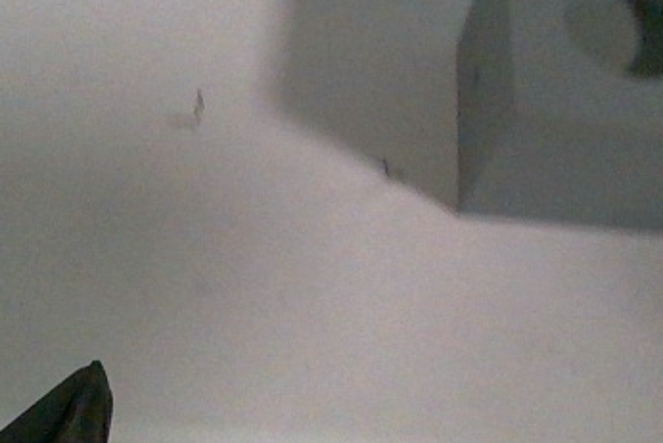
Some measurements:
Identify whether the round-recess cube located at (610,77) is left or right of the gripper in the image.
right
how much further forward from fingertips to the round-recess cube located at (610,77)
6.8 inches
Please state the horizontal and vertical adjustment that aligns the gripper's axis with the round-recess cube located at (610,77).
right: 3.3 inches; down: 0.8 inches
